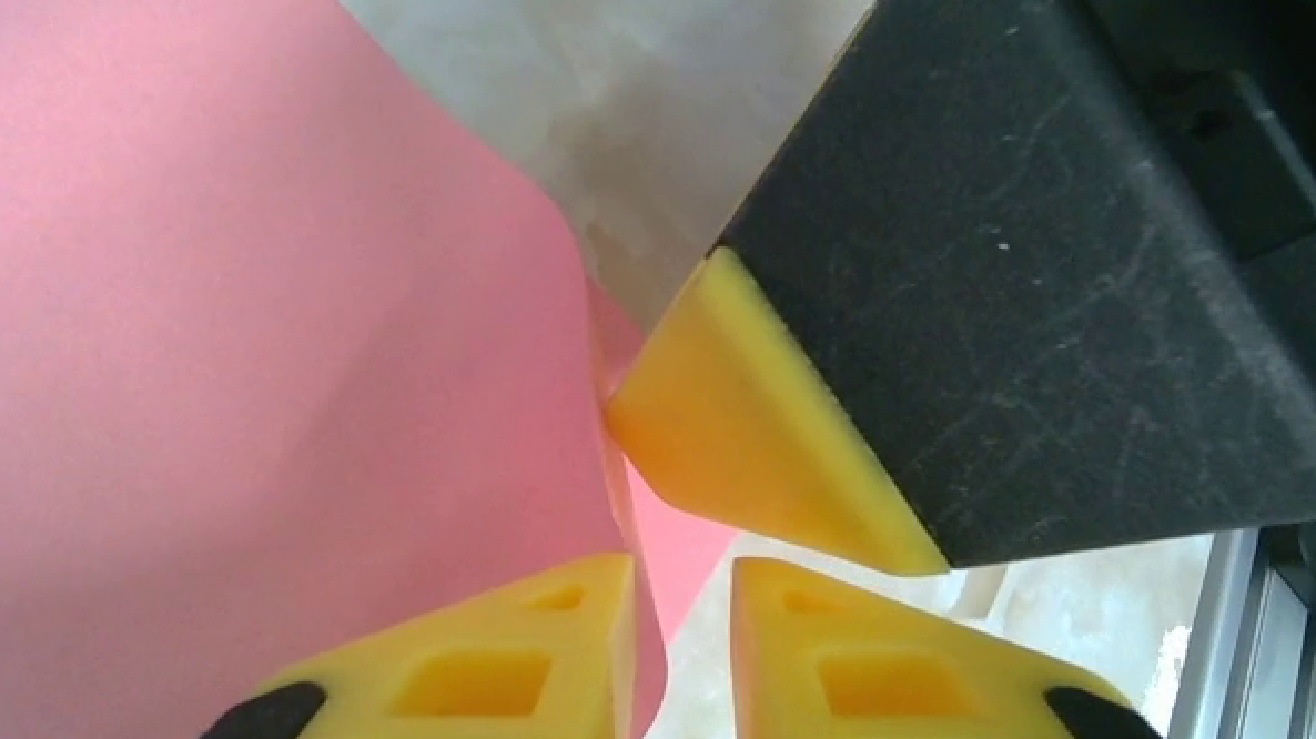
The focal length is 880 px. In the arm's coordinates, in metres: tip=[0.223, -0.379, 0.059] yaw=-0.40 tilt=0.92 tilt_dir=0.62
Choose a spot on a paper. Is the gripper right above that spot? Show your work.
Paper: at (289, 409)
Spot straight below the gripper: (516, 579)
Error right in the image ≈ -0.034 m
Error up in the image ≈ 0.022 m
Image right, in the arm's axes = (cos(yaw), sin(yaw)) = (cos(-0.40), sin(-0.40)) = (0.921, -0.389)
Image up, in the arm's axes = (-sin(yaw), cos(yaw)) = (0.389, 0.921)
Move = error right × image right + error up × image up = -0.034 × (0.921, -0.389) + 0.022 × (0.389, 0.921) = (-0.023, 0.033) m
Goal = tip + move = (0.223, -0.379) + (-0.023, 0.033) = (0.200, -0.346) m
Length of the move = √((-0.023)² + 0.033²) = 0.040 m
Lined up (within 0.02 m)? 0.040 ≥ 0.02, so no
